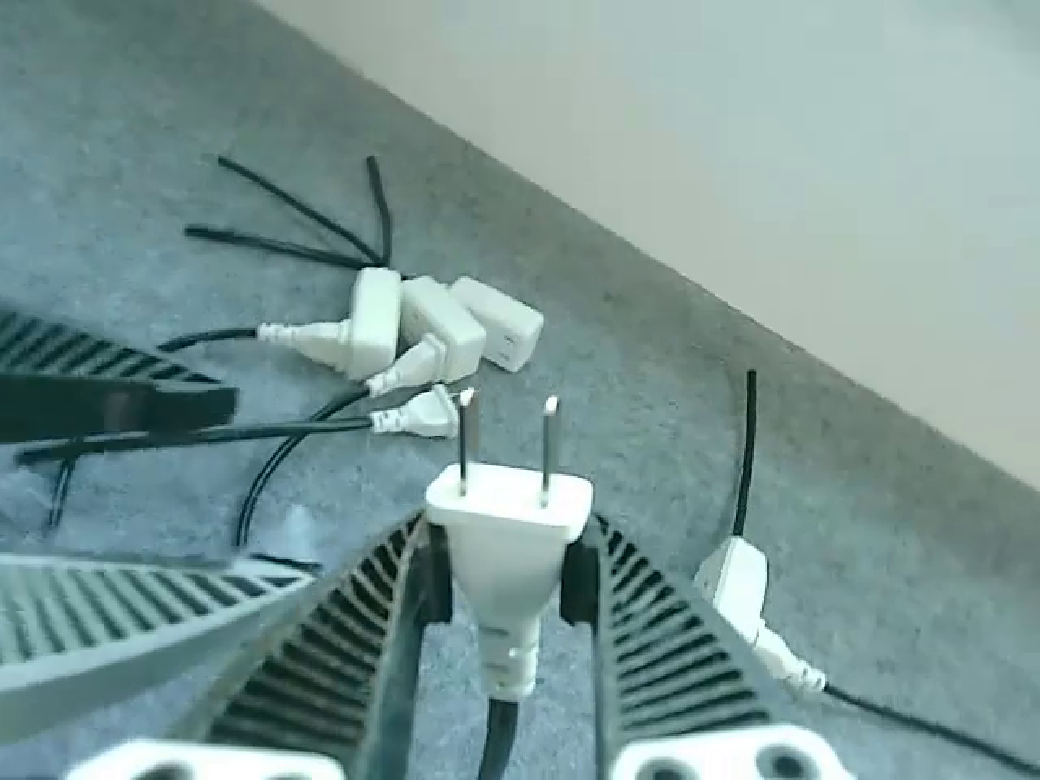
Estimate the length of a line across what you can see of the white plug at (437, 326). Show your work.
Physical size: about 5.2 cm
Opposite edges: (401, 287), (477, 370)
Apparent size = sqrt((477 - 401)^2 + (370 - 287)^2) = 113 px
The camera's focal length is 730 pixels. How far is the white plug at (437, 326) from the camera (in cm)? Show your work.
Depth = focal length * physical size / apparent size = 730 * 5.2 / 113 = 33.6 cm
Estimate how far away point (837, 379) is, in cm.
46.2
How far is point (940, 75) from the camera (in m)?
0.368
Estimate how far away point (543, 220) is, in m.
0.470
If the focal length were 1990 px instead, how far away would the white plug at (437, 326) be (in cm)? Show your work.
Depth = focal length * physical size / apparent size = 1990 * 5.2 / 113 = 91.6 cm
